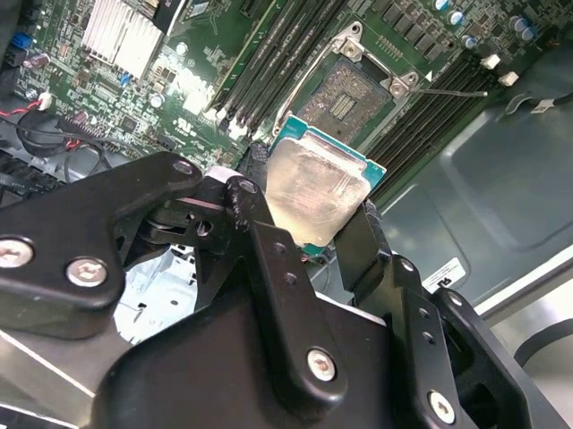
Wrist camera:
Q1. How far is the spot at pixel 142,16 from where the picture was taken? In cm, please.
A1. 23.8 centimetres

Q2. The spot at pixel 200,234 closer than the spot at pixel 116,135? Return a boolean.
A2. true

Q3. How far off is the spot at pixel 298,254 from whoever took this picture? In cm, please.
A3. 8.8 centimetres

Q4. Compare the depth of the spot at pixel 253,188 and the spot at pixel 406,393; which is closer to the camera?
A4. the spot at pixel 406,393

